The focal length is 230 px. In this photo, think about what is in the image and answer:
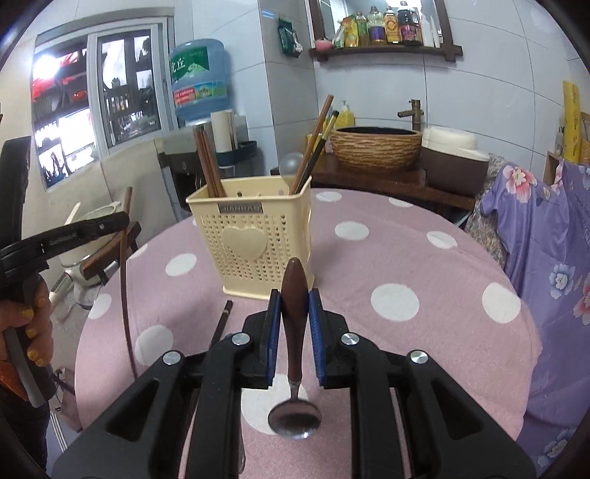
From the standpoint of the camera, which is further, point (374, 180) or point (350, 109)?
point (350, 109)

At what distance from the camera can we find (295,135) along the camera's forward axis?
103.1cm

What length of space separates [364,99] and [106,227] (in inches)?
47.00

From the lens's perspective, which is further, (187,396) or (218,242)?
(218,242)

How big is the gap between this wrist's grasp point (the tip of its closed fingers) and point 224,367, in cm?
7.4

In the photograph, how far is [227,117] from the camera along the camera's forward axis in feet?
2.47

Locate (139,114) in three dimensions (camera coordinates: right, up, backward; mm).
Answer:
(-815, 656, -851)

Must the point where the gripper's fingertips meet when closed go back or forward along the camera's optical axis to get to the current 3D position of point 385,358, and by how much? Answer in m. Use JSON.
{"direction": "back", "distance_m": 0.064}

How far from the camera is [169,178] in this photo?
102.7 cm

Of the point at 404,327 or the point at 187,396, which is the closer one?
the point at 187,396

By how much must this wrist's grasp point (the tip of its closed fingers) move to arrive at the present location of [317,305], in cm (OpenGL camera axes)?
(1.0, 0.6, 2.9)

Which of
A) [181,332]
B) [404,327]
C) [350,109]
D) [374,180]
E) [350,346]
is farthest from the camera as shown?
[350,109]

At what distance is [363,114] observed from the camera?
101.1 centimetres

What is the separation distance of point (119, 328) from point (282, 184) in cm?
34.8

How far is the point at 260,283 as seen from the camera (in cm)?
30.1

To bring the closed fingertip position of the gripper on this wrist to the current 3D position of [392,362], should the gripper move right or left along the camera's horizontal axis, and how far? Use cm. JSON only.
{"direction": "right", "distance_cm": 3.4}

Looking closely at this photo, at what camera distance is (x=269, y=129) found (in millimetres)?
911

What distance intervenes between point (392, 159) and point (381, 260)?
0.50 m

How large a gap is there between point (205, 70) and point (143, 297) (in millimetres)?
899

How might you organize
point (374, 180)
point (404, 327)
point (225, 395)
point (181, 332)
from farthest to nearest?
point (374, 180), point (181, 332), point (404, 327), point (225, 395)

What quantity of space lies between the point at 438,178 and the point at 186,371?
73.0 cm

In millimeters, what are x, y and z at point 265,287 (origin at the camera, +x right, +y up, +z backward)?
(-39, -67, -303)

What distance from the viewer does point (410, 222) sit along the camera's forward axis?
0.45 meters

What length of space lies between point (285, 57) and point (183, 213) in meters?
0.95

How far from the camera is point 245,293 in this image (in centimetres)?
32.1

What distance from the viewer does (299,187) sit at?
0.27 m

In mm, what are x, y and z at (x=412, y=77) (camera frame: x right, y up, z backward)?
(561, 764, -759)
